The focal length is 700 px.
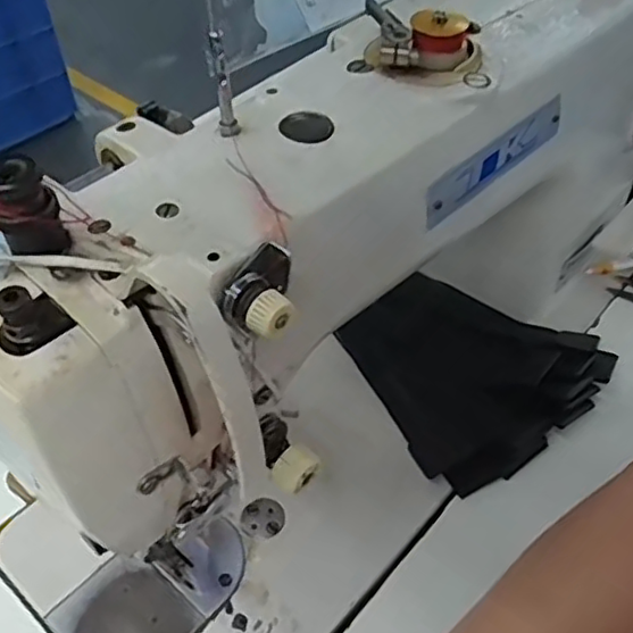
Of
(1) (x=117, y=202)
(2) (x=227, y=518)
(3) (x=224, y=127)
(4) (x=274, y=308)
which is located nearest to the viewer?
(4) (x=274, y=308)

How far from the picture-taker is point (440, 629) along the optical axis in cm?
35.9

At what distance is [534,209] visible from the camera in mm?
428

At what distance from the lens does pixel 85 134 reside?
2313 millimetres

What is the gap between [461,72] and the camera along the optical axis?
296 mm

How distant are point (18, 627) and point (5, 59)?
1.989 m

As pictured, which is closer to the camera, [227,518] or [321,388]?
[227,518]

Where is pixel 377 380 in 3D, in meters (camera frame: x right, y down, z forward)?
(0.040, 0.041, 0.456)

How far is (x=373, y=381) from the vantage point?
1.501ft

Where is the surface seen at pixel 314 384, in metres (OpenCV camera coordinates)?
(-0.001, 0.045, 0.466)

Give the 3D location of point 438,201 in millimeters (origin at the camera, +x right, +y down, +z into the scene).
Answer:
(51, -48, 296)

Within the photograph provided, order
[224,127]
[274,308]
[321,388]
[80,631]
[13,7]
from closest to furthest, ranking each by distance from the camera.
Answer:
[274,308], [224,127], [80,631], [321,388], [13,7]

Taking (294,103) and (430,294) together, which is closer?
(294,103)

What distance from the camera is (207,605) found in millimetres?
365

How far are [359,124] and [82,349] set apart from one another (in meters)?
0.139

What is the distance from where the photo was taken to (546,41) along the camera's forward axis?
0.351 meters

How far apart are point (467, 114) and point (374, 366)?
207 mm

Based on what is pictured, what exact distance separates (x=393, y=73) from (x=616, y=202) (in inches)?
12.44

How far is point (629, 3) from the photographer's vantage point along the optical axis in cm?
37.2

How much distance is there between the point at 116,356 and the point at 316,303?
8.4 cm

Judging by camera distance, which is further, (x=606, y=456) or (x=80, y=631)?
(x=606, y=456)

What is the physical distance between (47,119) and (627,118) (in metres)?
2.083

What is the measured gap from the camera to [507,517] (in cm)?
39.9
